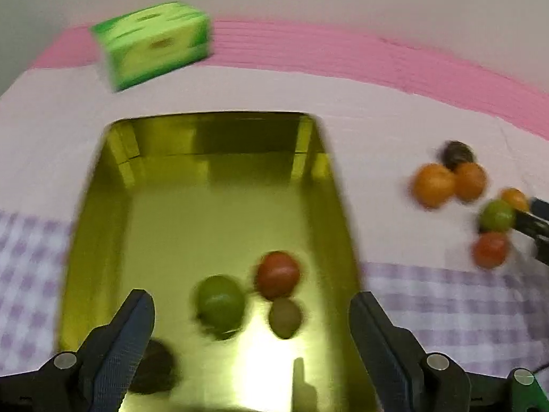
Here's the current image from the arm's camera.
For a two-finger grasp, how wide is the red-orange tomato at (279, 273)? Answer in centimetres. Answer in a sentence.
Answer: It's about 2.7 centimetres across.
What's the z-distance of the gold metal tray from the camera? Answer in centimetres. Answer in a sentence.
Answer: It's roughly 26.5 centimetres from the lens.
